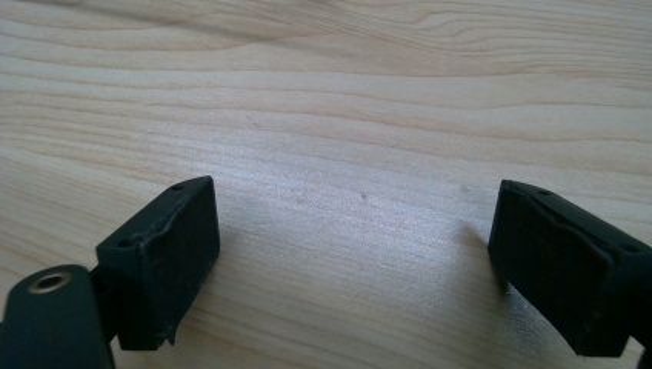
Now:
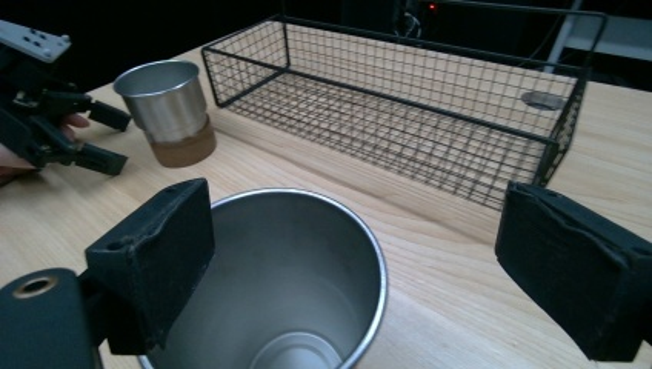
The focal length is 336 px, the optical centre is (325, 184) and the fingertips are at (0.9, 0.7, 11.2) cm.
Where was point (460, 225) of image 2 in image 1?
[222, 20]
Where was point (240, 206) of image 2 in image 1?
out of view
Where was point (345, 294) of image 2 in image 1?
out of view
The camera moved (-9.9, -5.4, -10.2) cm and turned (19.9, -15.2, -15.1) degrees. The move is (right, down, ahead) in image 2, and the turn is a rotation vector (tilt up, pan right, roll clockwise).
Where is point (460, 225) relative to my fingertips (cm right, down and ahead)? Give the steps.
In image 1: (222, 20)
Lens distortion: small
Without the rotation = (222, 20) rotated by (-19.9, 15.2, 15.1) degrees = (345, 143)
Parallax in x = 345 - 460 = -115 px
Pixels from centre = 345 - 325 = 20 px
Depth = (focal length * move right - pixels from centre * move ahead) / parallax = (336 * (-9.9) - 20 * (-10.2)) / (-115) = (-3326.4 - (-204)) / (-115) = -3122.4 / (-115) = 27.2 cm
Right of the camera = (x - centre x) * depth / focal length = (460 - 325) * 27.2 / 336 = 10.9 cm
Down from the camera = (y - centre y) * depth / focal length = (225 - 184) * 27.2 / 336 = 3.3 cm
Offset = (right, down, depth) - fingertips = (10.9, 3.3, 27.2) - (0.9, 0.7, 11.2) = (10.0, 2.6, 16.0) cm
Is that point where the fingertips would close? no
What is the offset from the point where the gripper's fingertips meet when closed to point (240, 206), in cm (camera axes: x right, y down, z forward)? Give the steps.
In image 1: out of view, so can't triangulate
Depth by eye ≈ 14.9 cm
Right of the camera = (x - centre x) * depth / focal length = (240 - 325) * 14.9 / 336 = -3.8 cm
Down from the camera = (y - centre y) * depth / focal length = (206 - 184) * 14.9 / 336 = 1.0 cm
Offset = (right, down, depth) - fingertips = (-3.8, 1.0, 14.9) - (0.9, 0.7, 11.2) = (-4.7, 0.3, 3.7) cm
Is that point where the fingertips would close? no
